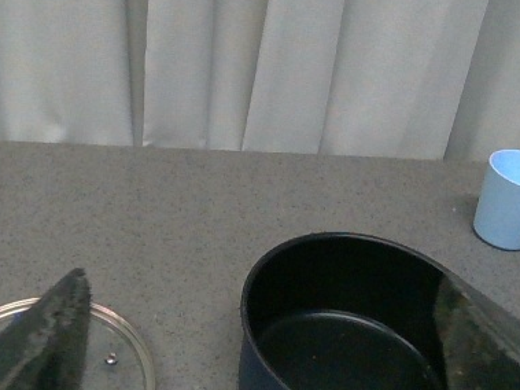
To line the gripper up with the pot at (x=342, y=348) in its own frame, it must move 260 mm down.
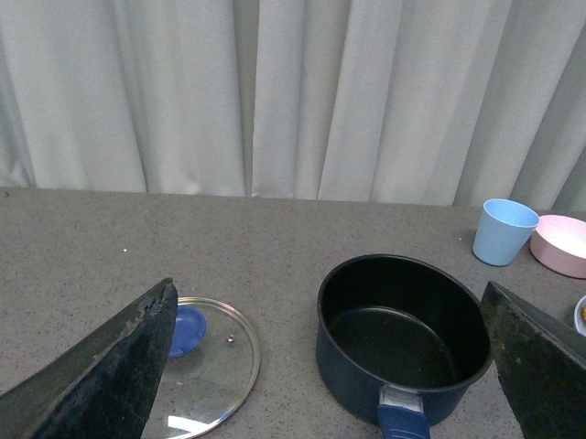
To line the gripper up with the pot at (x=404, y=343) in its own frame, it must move 263 mm down.
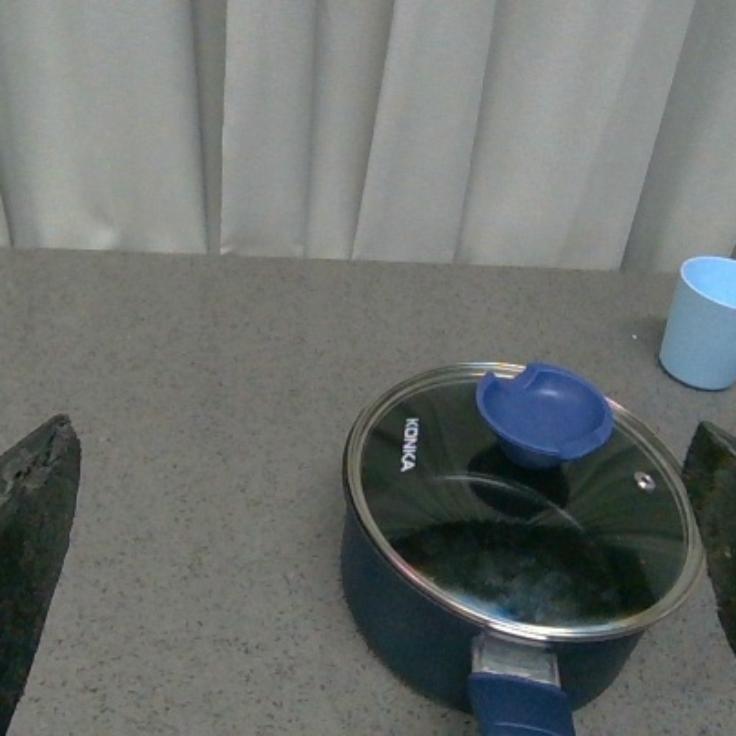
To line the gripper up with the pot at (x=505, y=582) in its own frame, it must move 187 mm down.
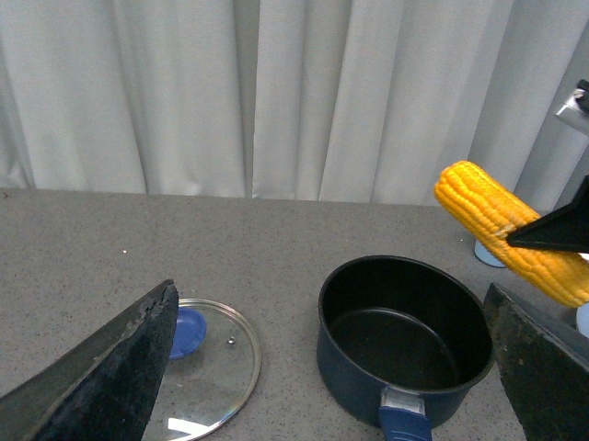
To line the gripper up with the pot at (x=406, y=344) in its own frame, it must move 265 mm down.
